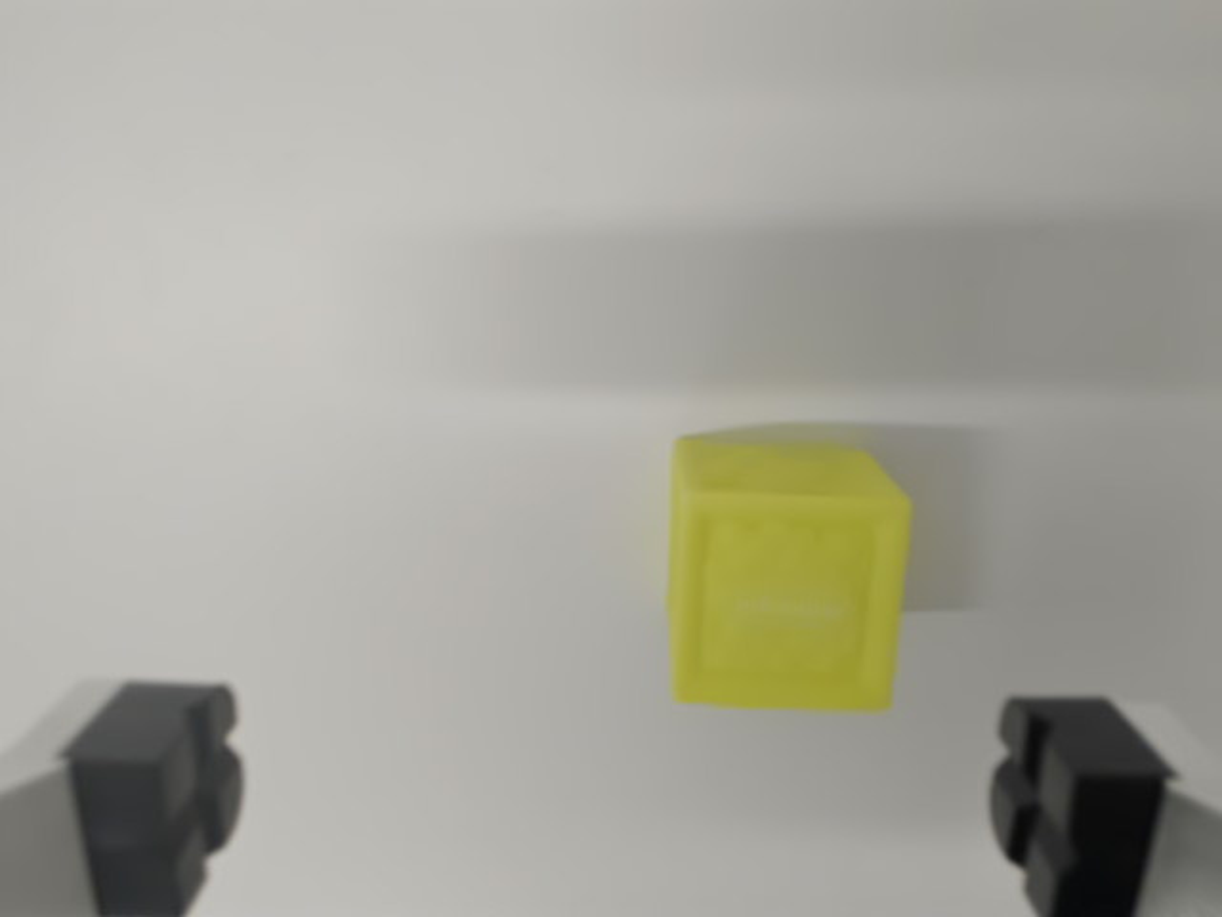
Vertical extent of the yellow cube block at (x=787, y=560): 5.1 centimetres
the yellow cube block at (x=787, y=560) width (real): 5.4 centimetres
